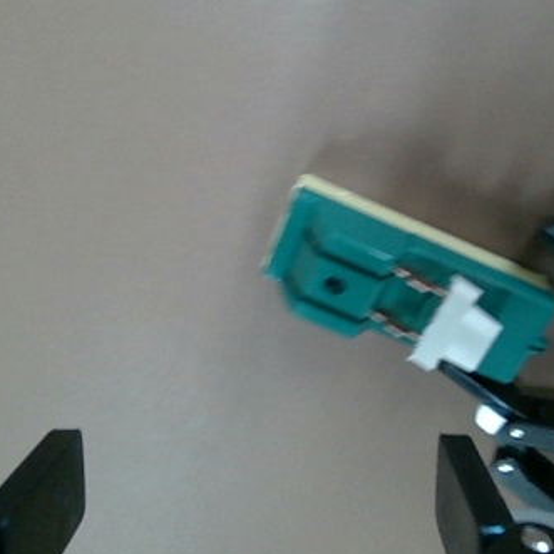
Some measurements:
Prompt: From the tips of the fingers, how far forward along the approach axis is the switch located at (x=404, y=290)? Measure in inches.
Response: 4.2

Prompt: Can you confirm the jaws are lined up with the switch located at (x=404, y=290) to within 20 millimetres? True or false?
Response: False.

